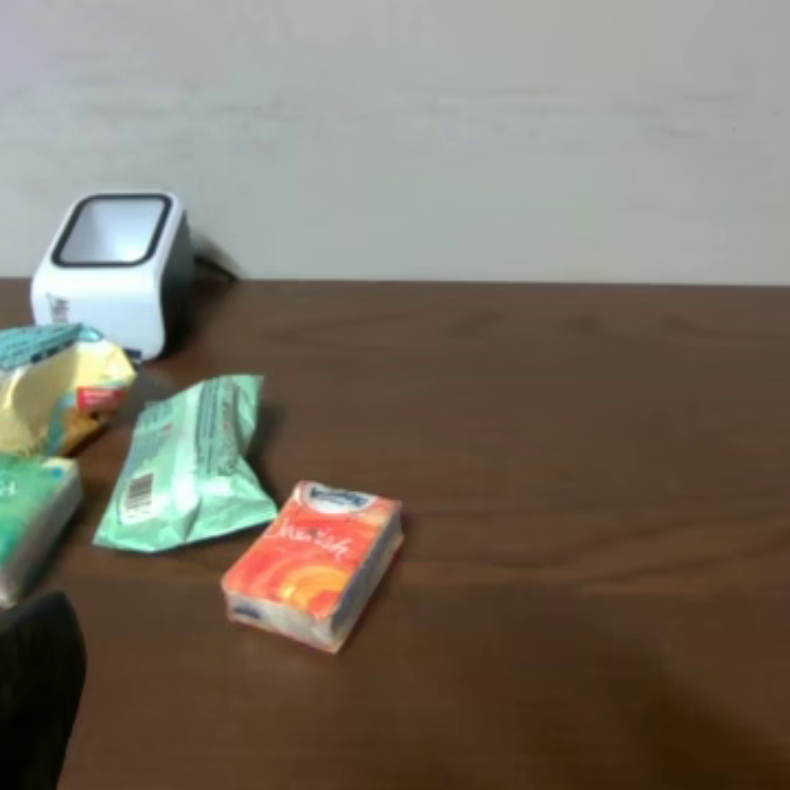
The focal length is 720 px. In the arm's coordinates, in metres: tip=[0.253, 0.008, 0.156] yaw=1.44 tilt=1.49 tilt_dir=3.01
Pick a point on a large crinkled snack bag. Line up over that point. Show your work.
Large crinkled snack bag: at (12, 391)
Spot straight below the gripper: below the picture
Offset right in the picture: about -0.215 m
Offset up in the picture: about 0.244 m
Picture right, in the arm's axes = (cos(yaw), sin(yaw)) = (cos(1.44), sin(1.44)) = (0.130, 0.991)
Picture up, in the arm's axes = (-sin(yaw), cos(yaw)) = (-0.991, 0.130)
Move = offset right * picture right + offset up * picture up = -0.215 * (0.130, 0.991) + 0.244 * (-0.991, 0.130) = (-0.270, -0.181) m
Goal = tip + move = (0.253, 0.008) + (-0.270, -0.181) = (-0.017, -0.173) m
Length of the move = sqrt((-0.270)^2 + (-0.181)^2) = 0.325 m
Lined up to begin with (within 0.02 m)? 0.325 >= 0.02, so no
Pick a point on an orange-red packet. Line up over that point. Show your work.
Orange-red packet: at (299, 582)
Spot straight below the gripper: below the picture
Offset right in the picture: about -0.056 m
Offset up in the picture: about 0.145 m
Picture right, in the arm's axes = (cos(yaw), sin(yaw)) = (cos(1.44), sin(1.44)) = (0.130, 0.991)
Picture up, in the arm's axes = (-sin(yaw), cos(yaw)) = (-0.991, 0.130)
Move = offset right * picture right + offset up * picture up = -0.056 * (0.130, 0.991) + 0.145 * (-0.991, 0.130) = (-0.151, -0.037) m
Goal = tip + move = (0.253, 0.008) + (-0.151, -0.037) = (0.102, -0.029) m
Length of the move = sqrt((-0.151)^2 + (-0.037)^2) = 0.155 m
Lined up to begin with (within 0.02 m)? 0.155 >= 0.02, so no
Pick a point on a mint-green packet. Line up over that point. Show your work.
Mint-green packet: at (187, 494)
Spot straight below the gripper: below the picture
Offset right in the picture: about -0.117 m
Offset up in the picture: about 0.196 m
Picture right, in the arm's axes = (cos(yaw), sin(yaw)) = (cos(1.44), sin(1.44)) = (0.130, 0.991)
Picture up, in the arm's axes = (-sin(yaw), cos(yaw)) = (-0.991, 0.130)
Move = offset right * picture right + offset up * picture up = -0.117 * (0.130, 0.991) + 0.196 * (-0.991, 0.130) = (-0.209, -0.090) m
Goal = tip + move = (0.253, 0.008) + (-0.209, -0.090) = (0.044, -0.082) m
Length of the move = sqrt((-0.209)^2 + (-0.090)^2) = 0.228 m
Lined up to begin with (within 0.02 m)? 0.228 >= 0.02, so no
